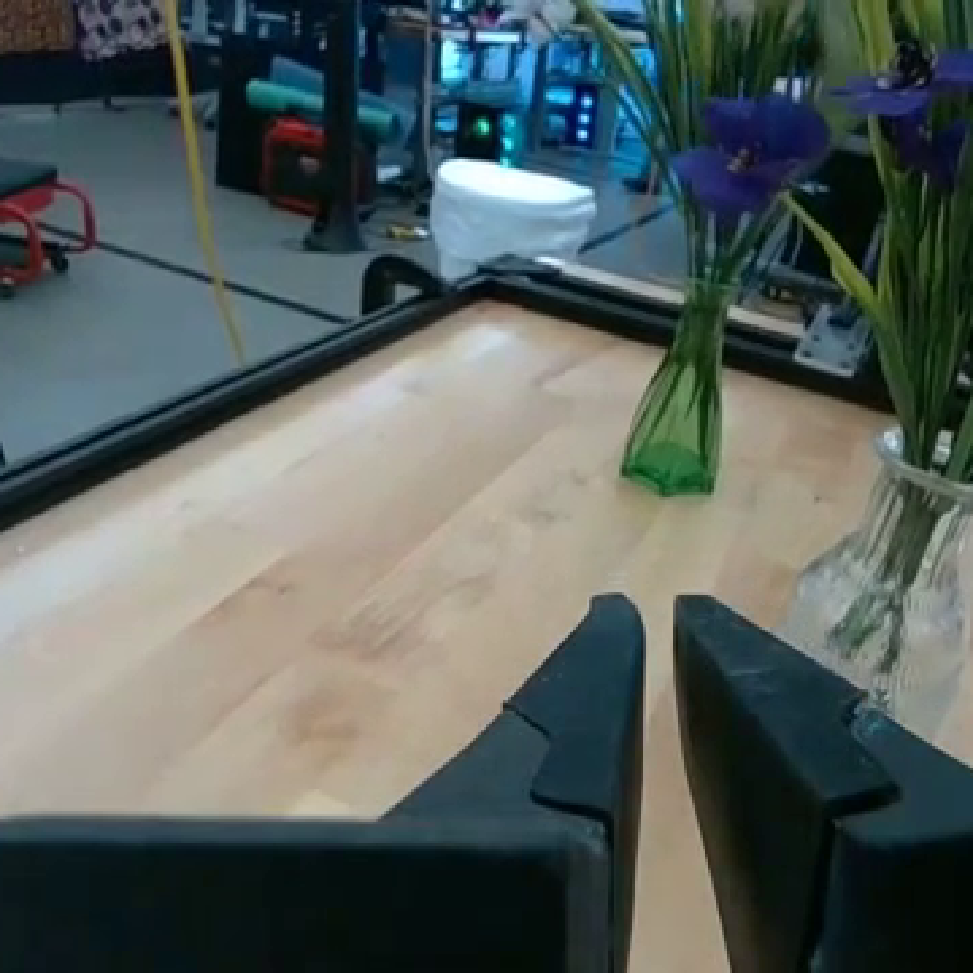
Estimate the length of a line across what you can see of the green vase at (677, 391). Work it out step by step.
Physical size ≈ 12.8 cm
Endpoints: (667, 496), (688, 283)
Apparent size = √((688 − 667)² + (496 − 283)²) = 214 px
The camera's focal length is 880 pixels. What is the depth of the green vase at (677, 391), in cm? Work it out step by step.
Depth = focal length × physical size / apparent size = 880 × 12.8 / 214 = 52.6 cm
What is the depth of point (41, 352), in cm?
251.4
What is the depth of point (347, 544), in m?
0.437
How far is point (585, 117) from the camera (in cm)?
503.3
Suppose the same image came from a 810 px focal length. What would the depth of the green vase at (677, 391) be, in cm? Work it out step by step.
Depth = focal length × physical size / apparent size = 810 × 12.8 / 214 = 48.4 cm
